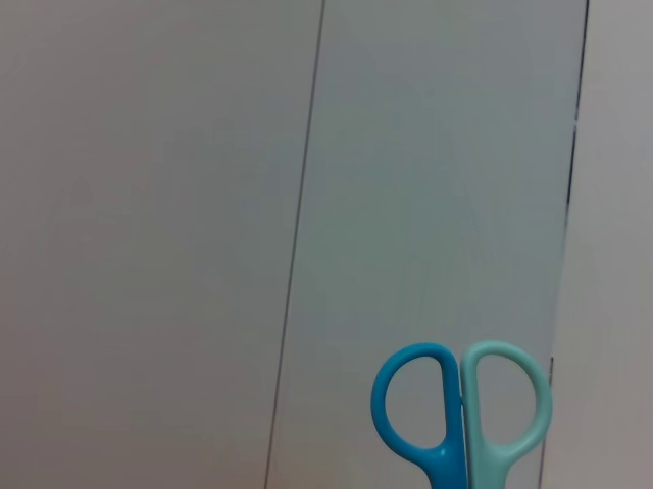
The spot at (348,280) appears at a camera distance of 0.433 m.
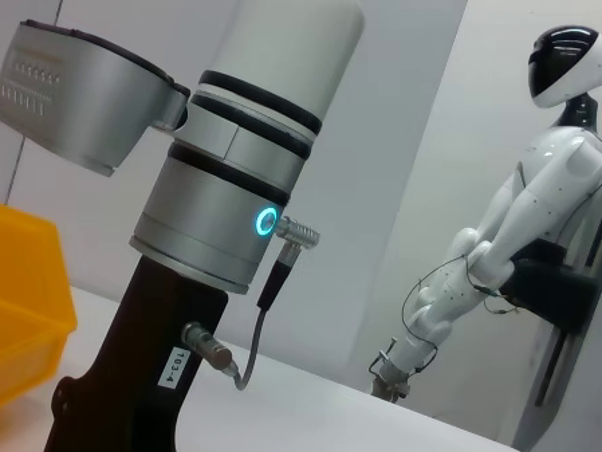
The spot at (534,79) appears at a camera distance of 2.113 m.
